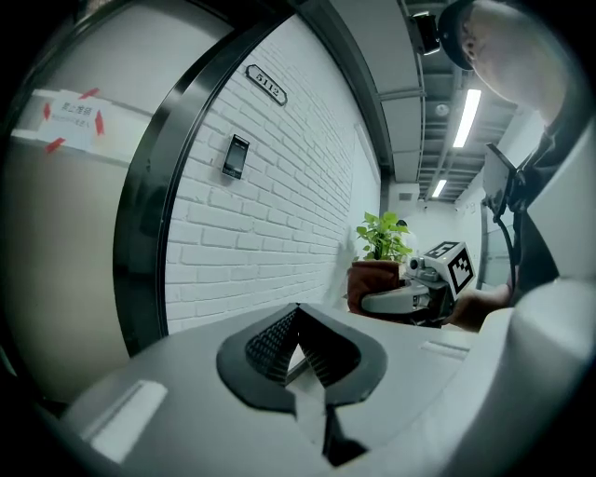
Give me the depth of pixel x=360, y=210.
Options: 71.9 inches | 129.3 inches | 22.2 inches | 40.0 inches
71.9 inches
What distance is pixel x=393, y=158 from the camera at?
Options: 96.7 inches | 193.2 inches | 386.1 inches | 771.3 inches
96.7 inches
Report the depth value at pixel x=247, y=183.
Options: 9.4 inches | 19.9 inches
19.9 inches
